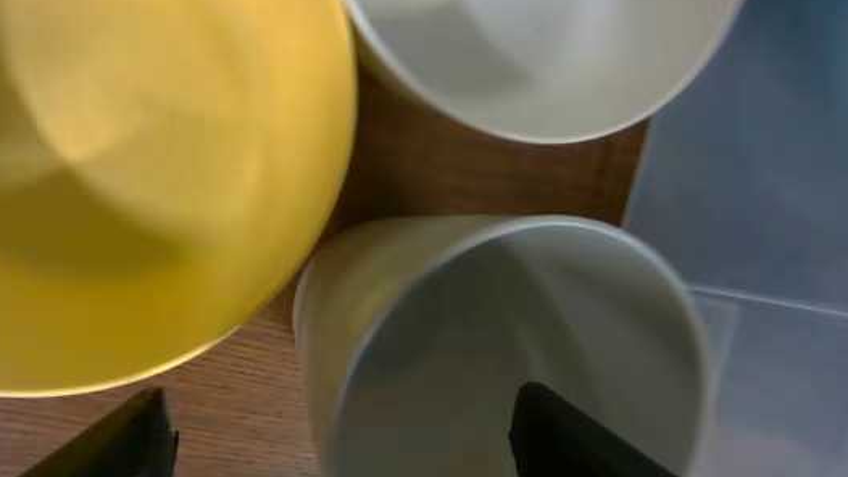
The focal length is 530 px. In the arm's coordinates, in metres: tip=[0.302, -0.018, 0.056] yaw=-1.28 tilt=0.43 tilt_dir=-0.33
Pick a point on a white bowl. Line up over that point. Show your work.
White bowl: pixel (545, 34)
Where the gripper would land: (288, 314)
Gap right in the image ≈ 0.084 m
Gap up in the image ≈ 0.090 m
Image right, in the arm's axes = (cos(yaw), sin(yaw)) = (cos(-1.28), sin(-1.28)) = (0.287, -0.958)
Image up, in the arm's axes = (-sin(yaw), cos(yaw)) = (0.958, 0.287)
Move = gap right × image right + gap up × image up = 0.084 × (0.287, -0.958) + 0.090 × (0.958, 0.287) = (0.110, -0.055) m
Target = tip + move = (0.302, -0.018) + (0.110, -0.055) = (0.412, -0.073) m
Distance to move = √(0.110² + (-0.055)²) = 0.123 m
Lined up to begin with (within 0.02 m)? 0.123 ≥ 0.02, so no
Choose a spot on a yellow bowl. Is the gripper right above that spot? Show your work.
Yellow bowl: pixel (94, 91)
Where the gripper would land: (288, 314)
Gap right in the image ≈ -0.053 m
Gap up in the image ≈ 0.064 m
Image right, in the arm's axes = (cos(yaw), sin(yaw)) = (cos(-1.28), sin(-1.28)) = (0.287, -0.958)
Image up, in the arm's axes = (-sin(yaw), cos(yaw)) = (0.958, 0.287)
Move = gap right × image right + gap up × image up = -0.053 × (0.287, -0.958) + 0.064 × (0.958, 0.287) = (0.046, 0.069) m
Target = tip + move = (0.302, -0.018) + (0.046, 0.069) = (0.348, 0.051) m
Distance to move = √(0.046² + 0.069²) = 0.083 m
Lined up (within 0.02 m)? 0.083 ≥ 0.02, so no
